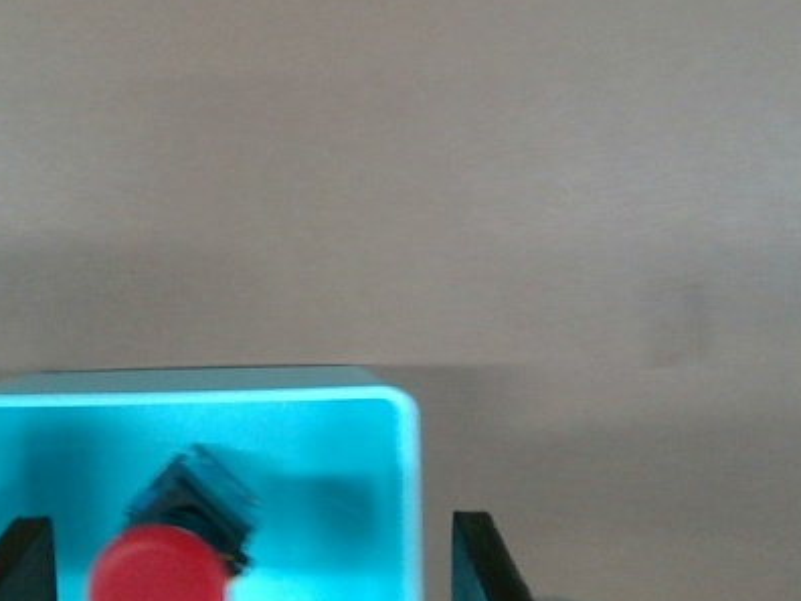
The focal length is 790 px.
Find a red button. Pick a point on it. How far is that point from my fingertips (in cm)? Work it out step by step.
Where the fingertips would meet: at (256, 542), depth ≈ 16.4 cm
Red button: at (158, 585), depth ≈ 20.5 cm
Forward = object depth − fingertip depth = 20.5 − 16.4 = 4.1 cm
Right of the fingertips ≈ -2.8 cm
Down from the fingertips ≈ 2.7 cm
Total distance = √(forward² + right² + down²) = √(4.1² + (-2.8)² + 2.7²) = 5.7 cm
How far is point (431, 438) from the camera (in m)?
0.284
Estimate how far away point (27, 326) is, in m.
0.285
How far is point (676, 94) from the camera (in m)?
0.278
